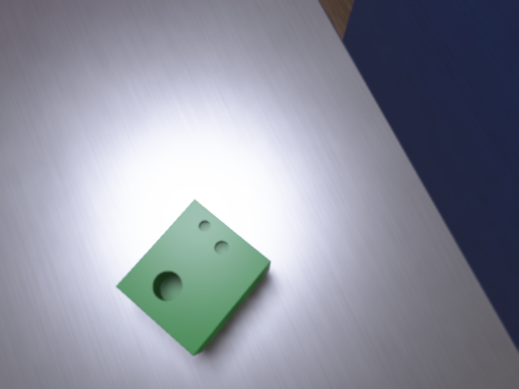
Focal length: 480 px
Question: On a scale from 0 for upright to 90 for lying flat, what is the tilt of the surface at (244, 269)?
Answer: About 90°

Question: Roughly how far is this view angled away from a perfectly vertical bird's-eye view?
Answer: About 15°

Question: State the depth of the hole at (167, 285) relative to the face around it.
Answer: About 0.02 metres

